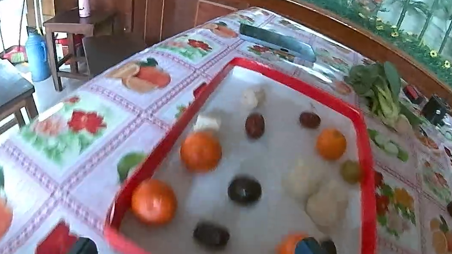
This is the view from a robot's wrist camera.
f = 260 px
**width of the dark fruit at pixel (245, 189)?**
2.8 cm

**Can you estimate how wide the orange at pixel (152, 204) actually is?**
3.2 cm

